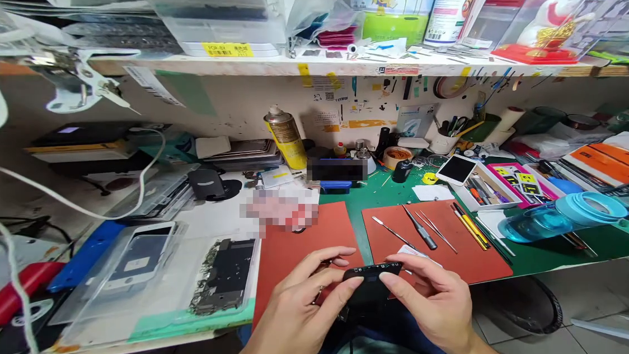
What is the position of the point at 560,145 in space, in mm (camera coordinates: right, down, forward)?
(714, -128, 360)

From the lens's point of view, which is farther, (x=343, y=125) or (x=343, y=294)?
(x=343, y=125)

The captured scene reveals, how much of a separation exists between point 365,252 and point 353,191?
0.195m

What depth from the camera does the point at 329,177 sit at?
24.79 inches

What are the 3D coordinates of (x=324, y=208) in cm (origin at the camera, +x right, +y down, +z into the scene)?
(2.7, 10.2, 44.9)

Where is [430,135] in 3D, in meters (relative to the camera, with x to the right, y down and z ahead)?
(0.391, -0.189, 0.535)

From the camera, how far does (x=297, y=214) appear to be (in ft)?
1.475

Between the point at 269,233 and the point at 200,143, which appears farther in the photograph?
the point at 200,143

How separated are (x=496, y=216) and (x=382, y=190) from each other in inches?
11.79

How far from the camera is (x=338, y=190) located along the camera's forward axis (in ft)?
1.519

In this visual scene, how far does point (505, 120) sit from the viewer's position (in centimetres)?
41.2

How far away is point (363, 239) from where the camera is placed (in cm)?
36.2

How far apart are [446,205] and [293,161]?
43.7 centimetres

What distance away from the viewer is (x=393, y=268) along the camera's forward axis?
0.193 metres

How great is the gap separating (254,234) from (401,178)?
0.400m

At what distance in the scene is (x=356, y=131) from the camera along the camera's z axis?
1.802 feet

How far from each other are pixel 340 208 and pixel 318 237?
100 millimetres

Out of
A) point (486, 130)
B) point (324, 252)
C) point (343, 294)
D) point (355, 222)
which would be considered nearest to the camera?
point (343, 294)

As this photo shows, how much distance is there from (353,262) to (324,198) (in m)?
0.205

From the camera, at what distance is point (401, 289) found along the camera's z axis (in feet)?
0.567

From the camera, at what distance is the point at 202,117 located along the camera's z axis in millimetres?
561

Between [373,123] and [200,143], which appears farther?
[200,143]

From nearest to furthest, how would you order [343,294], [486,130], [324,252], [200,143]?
[343,294] → [324,252] → [486,130] → [200,143]
